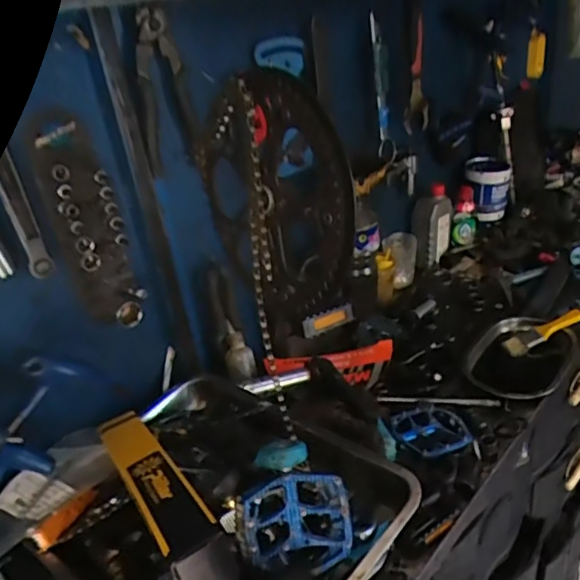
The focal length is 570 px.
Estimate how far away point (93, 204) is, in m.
0.624
